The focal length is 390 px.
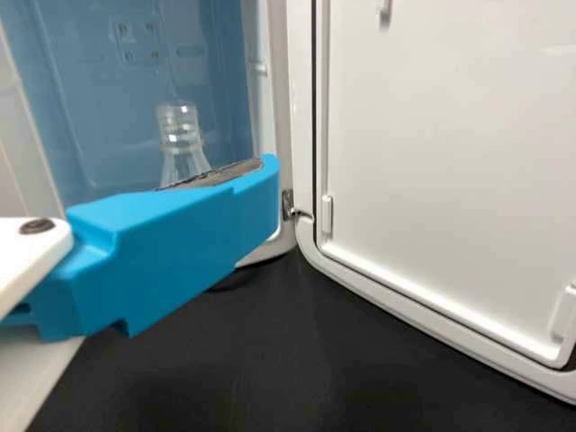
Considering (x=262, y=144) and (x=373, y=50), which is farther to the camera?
(x=262, y=144)

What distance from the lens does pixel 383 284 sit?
326 mm

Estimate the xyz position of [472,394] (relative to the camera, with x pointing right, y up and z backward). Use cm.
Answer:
(12.5, -11.8, -26.2)

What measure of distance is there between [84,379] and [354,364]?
0.201 m

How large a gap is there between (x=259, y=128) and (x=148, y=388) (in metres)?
0.251

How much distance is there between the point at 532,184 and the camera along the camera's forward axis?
0.717 feet

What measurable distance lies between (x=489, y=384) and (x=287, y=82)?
27.3 centimetres

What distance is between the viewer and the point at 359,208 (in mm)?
321

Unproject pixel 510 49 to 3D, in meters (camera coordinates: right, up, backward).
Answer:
(0.118, 0.087, -0.206)

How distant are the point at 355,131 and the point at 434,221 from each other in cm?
8.8

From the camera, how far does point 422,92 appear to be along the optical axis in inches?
9.82

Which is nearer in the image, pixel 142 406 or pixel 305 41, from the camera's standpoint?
pixel 142 406

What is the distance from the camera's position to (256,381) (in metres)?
0.281

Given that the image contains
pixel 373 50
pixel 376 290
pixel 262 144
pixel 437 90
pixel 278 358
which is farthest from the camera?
pixel 262 144

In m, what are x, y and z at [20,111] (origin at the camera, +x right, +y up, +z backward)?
(-0.225, 0.090, -0.338)

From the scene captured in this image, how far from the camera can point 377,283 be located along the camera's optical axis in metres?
0.329

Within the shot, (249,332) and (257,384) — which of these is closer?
(257,384)

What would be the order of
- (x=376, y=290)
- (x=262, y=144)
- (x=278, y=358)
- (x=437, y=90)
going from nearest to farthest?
(x=437, y=90), (x=278, y=358), (x=376, y=290), (x=262, y=144)

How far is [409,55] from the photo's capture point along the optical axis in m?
0.248

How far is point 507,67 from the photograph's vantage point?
21.0 cm

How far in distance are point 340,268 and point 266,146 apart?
0.455 feet

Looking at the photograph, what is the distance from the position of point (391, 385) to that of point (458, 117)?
182mm

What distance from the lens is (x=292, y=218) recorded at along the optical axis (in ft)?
1.269
